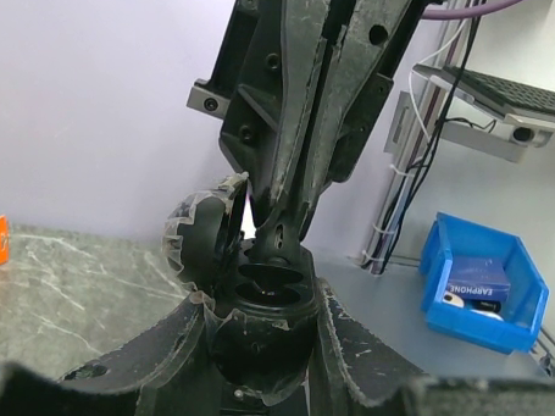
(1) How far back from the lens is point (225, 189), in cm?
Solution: about 11 centimetres
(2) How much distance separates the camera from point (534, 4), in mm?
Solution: about 753 millimetres
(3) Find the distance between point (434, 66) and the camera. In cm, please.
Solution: about 71 centimetres
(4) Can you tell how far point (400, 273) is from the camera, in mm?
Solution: about 851 millimetres
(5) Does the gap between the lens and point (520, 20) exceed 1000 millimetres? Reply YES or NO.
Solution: NO
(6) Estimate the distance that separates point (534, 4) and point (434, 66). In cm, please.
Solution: about 21 centimetres
